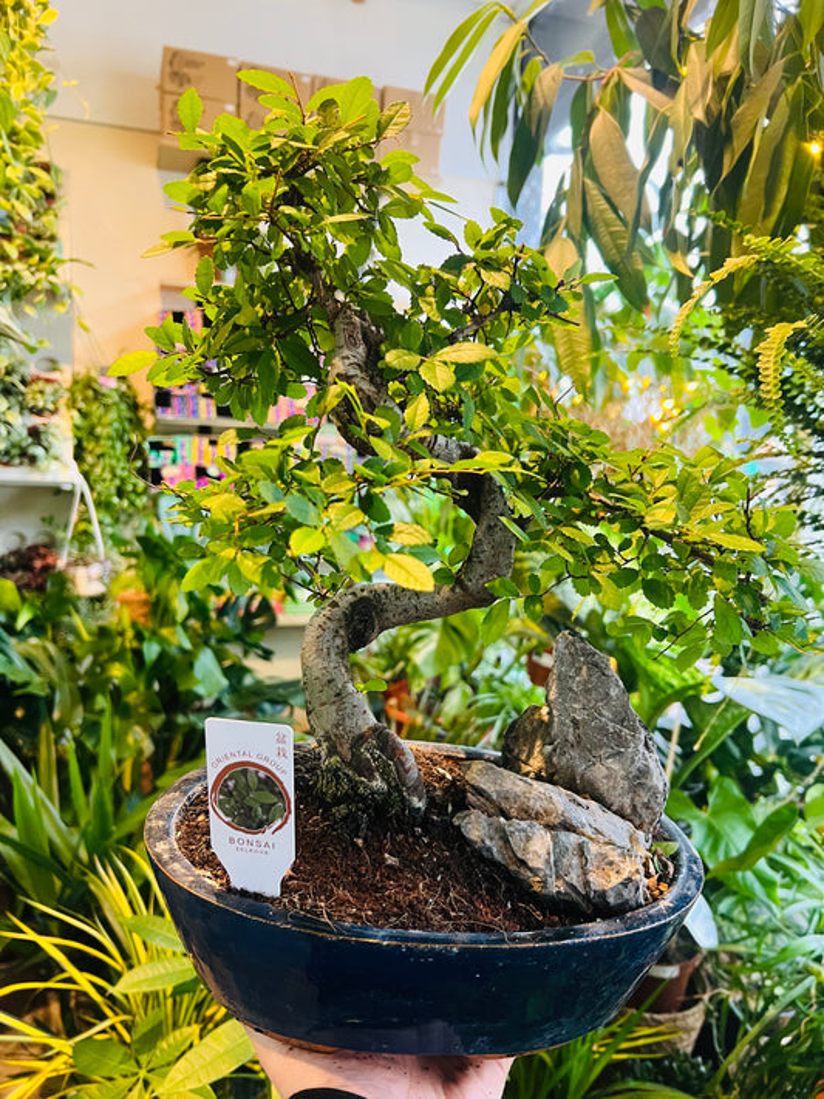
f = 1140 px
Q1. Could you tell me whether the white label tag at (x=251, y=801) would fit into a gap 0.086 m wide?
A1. Yes

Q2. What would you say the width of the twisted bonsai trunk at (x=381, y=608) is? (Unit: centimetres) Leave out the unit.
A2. 8

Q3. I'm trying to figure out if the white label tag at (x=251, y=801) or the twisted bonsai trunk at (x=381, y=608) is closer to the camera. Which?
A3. white label tag

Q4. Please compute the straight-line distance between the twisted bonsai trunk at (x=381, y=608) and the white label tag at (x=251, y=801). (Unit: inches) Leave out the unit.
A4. 5

